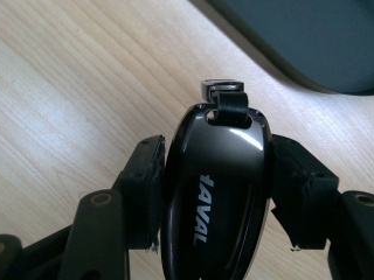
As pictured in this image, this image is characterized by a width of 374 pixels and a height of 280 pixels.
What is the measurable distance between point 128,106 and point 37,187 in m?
0.115

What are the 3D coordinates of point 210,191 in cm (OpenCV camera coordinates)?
(0.8, 1.7, 8.7)

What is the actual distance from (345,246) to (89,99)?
0.207 metres

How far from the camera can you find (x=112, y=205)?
2.63 inches

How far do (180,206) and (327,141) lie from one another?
0.170m

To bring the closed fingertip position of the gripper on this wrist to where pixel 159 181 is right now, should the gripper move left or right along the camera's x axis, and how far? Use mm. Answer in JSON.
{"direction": "left", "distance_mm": 21}

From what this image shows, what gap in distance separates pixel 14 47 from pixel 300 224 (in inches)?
9.84

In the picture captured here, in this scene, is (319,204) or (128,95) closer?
(319,204)

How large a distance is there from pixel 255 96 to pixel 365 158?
0.107 m

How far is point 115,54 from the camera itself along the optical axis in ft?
0.689

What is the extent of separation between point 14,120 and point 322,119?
265 mm

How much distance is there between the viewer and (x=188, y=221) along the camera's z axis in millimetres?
90

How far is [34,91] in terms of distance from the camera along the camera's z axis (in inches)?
8.67

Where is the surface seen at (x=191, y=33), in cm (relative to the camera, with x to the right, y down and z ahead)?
(0.3, -8.5, 20.2)

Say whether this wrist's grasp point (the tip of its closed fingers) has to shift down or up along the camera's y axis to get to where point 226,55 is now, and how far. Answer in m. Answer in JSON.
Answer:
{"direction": "up", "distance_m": 0.074}

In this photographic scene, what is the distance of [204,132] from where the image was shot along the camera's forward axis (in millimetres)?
85

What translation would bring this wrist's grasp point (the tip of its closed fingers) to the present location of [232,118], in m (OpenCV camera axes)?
(0.003, -0.014, -0.027)

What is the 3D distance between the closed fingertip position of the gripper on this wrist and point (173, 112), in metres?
0.109

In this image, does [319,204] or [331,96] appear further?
[331,96]

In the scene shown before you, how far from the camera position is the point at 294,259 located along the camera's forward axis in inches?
9.05

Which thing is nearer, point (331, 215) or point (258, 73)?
point (331, 215)

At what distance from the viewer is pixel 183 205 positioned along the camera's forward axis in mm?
89

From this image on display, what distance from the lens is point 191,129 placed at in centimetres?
8.6

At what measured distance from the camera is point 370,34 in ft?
0.629

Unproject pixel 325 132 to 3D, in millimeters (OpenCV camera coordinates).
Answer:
(115, -6, 207)
